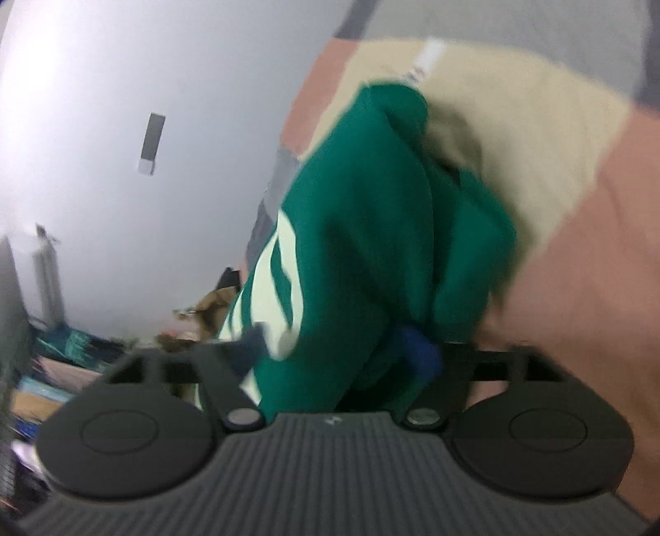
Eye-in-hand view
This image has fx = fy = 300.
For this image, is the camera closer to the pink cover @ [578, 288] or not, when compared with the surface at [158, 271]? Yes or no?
yes
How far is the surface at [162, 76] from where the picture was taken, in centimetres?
Roughly 135.3 cm.
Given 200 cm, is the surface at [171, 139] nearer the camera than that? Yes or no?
yes
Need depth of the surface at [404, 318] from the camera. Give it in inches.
4.6 in or so.
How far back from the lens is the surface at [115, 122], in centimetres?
Roughly 137.7 cm.
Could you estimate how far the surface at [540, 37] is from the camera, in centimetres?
Its depth is about 13.4 cm.
